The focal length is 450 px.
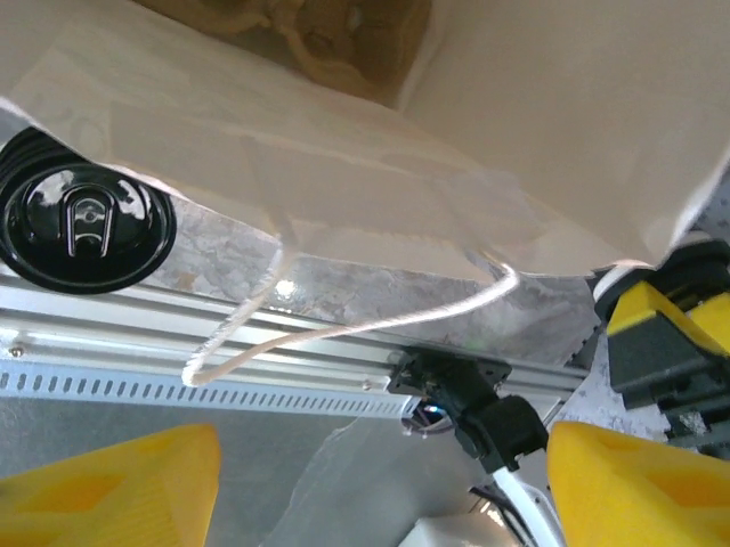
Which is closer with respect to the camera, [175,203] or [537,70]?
[537,70]

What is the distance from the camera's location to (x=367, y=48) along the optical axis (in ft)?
1.028

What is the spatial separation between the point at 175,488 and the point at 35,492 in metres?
0.019

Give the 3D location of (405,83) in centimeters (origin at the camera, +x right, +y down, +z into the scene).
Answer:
(2.4, -13.1, 30.7)

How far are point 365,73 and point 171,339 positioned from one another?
0.287 metres

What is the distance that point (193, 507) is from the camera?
0.263 ft

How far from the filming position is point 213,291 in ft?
1.315

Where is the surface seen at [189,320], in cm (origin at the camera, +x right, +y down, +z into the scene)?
(-16.5, 4.3, 40.8)

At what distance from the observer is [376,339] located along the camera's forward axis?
0.520 m

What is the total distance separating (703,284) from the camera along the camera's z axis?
27.8 centimetres

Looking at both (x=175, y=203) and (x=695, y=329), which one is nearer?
(x=695, y=329)

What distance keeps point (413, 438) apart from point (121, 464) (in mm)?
638

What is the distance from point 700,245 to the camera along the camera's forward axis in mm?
272

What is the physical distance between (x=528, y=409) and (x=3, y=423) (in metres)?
0.519

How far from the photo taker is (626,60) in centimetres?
18.0

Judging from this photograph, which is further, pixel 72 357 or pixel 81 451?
pixel 81 451

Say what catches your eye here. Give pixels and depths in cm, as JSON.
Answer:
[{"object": "rail", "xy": [137, 331], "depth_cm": 39.3}, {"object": "bag", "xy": [546, 137], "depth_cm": 21.1}]

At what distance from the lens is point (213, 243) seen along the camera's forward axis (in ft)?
1.234
